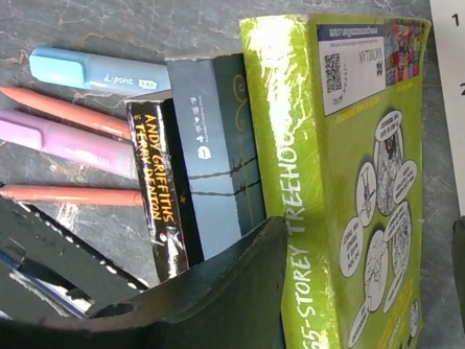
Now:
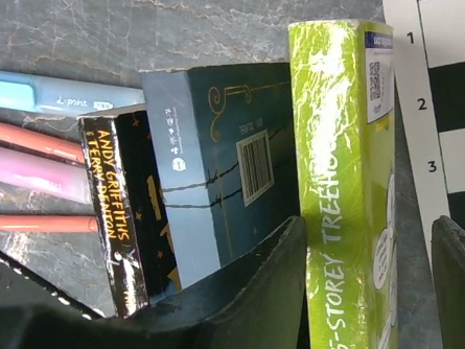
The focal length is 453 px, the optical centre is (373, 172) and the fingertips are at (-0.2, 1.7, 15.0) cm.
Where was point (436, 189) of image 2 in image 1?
out of view
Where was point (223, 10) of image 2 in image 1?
out of view
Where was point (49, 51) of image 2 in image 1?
[97, 29]
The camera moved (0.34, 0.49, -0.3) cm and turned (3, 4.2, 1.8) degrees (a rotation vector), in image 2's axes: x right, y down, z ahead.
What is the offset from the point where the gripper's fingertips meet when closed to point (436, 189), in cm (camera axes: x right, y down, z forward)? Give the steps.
Match in image 1: out of view, so can't triangulate
Depth ≈ 27.2 cm
Right of the camera = (x - centre x) · depth / focal length = (436 - 373) · 27.2 / 453 = 3.8 cm
Down from the camera = (y - centre y) · depth / focal length = (189 - 172) · 27.2 / 453 = 1.0 cm
From the fingertips = (right, down, depth) - fingertips = (3.8, 1.0, 27.2) - (-0.2, 1.7, 15.0) = (4.0, -0.7, 12.2) cm
Between the fingers? no
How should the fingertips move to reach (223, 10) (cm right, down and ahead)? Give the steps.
Match in image 1: out of view, so can't triangulate
Depth ≈ 26.4 cm
Right of the camera ≈ -8.9 cm
Down from the camera ≈ -9.5 cm
From the fingertips = (right, down, depth) - fingertips = (-8.9, -9.5, 26.4) - (-0.2, 1.7, 15.0) = (-8.7, -11.2, 11.4) cm
Between the fingers? no
